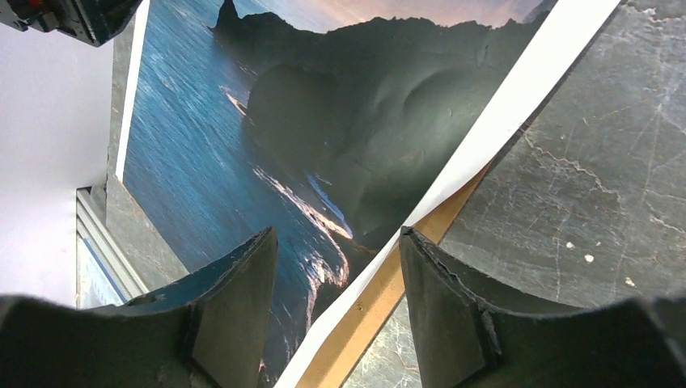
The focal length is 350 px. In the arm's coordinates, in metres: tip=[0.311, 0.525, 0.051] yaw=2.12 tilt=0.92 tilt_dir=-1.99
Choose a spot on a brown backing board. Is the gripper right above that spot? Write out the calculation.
Brown backing board: at (380, 314)
Where the gripper would land: (379, 218)
Gap right in the image ≈ 0.001 m
Gap up in the image ≈ -0.054 m
Image right, in the arm's axes = (cos(yaw), sin(yaw)) = (cos(2.12), sin(2.12)) = (-0.522, 0.853)
Image up, in the arm's axes = (-sin(yaw), cos(yaw)) = (-0.853, -0.522)
Move = gap right · image right + gap up · image up = 0.001 · (-0.522, 0.853) + (-0.054) · (-0.853, -0.522) = (0.046, 0.029) m
Target = tip + move = (0.311, 0.525) + (0.046, 0.029) = (0.357, 0.554) m
Distance to move = √(0.046² + 0.029²) = 0.054 m
Lined up (within 0.02 m)? 0.054 ≥ 0.02, so no
